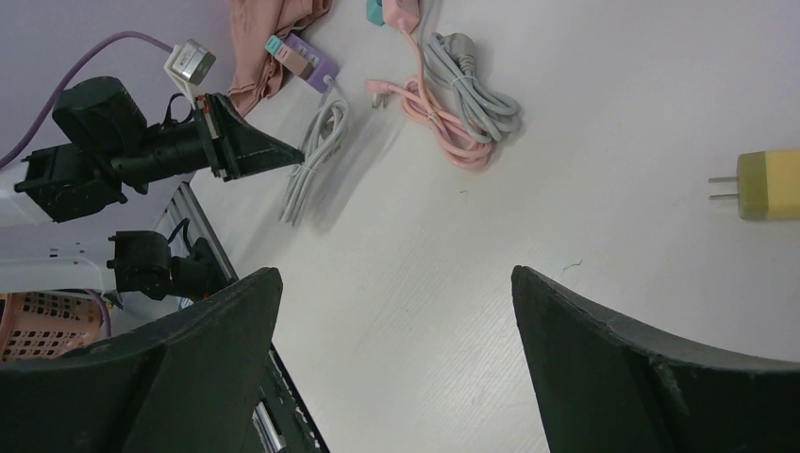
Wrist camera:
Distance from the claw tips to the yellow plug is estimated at 10.4 in.
